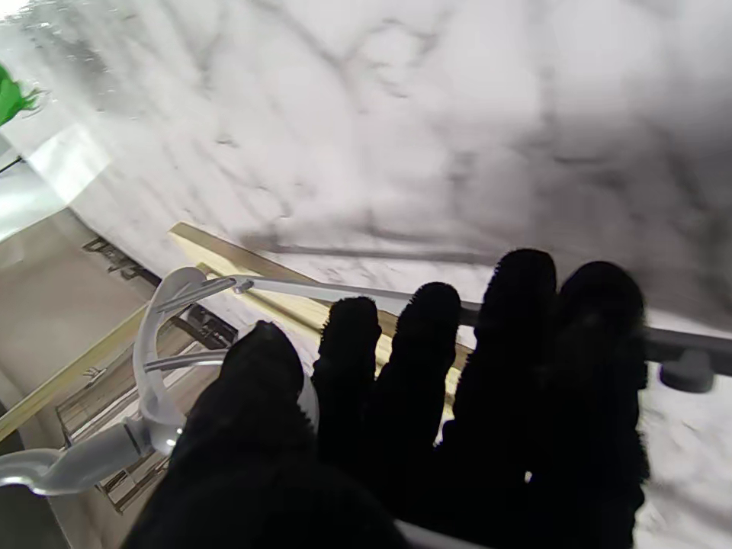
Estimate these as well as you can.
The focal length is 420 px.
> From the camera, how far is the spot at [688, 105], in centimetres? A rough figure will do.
9 cm
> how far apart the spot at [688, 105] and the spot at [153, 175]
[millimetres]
380 mm
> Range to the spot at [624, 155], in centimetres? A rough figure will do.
11 cm
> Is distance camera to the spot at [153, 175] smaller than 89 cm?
Yep
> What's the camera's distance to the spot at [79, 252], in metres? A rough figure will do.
0.87 m
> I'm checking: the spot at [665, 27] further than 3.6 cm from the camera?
Yep
